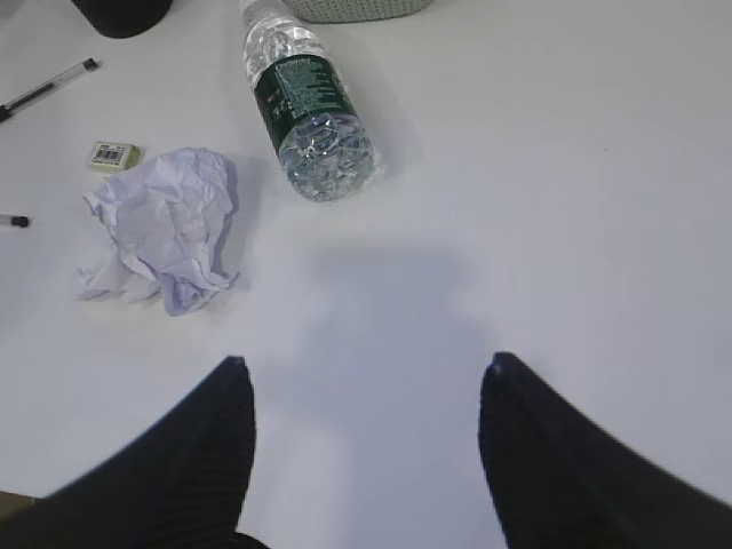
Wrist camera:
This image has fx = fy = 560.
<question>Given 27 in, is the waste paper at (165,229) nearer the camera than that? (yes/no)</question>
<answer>yes</answer>
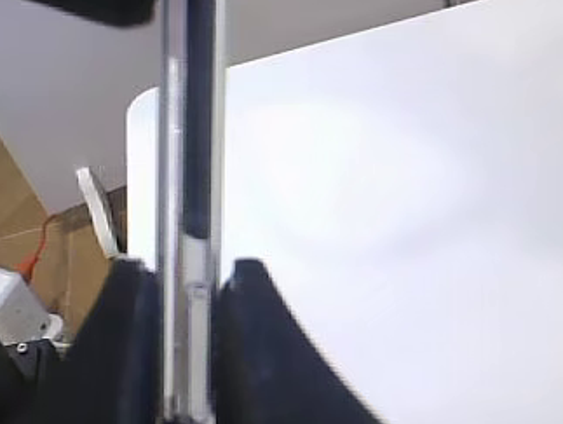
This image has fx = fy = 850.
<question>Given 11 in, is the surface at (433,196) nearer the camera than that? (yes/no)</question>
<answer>no</answer>
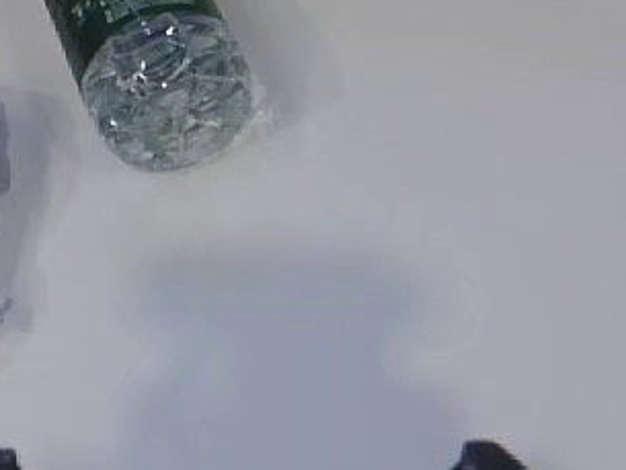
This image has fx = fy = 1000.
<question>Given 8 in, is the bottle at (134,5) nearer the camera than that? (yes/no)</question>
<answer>no</answer>
